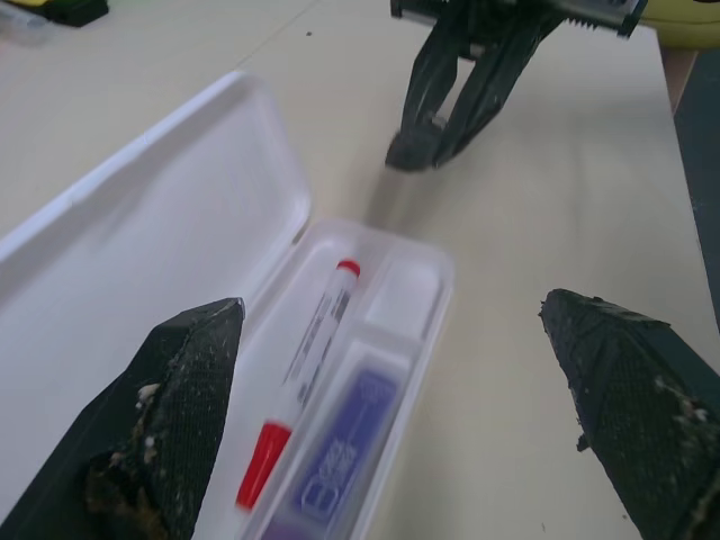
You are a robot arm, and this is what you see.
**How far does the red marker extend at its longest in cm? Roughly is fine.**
13

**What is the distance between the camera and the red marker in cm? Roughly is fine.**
21

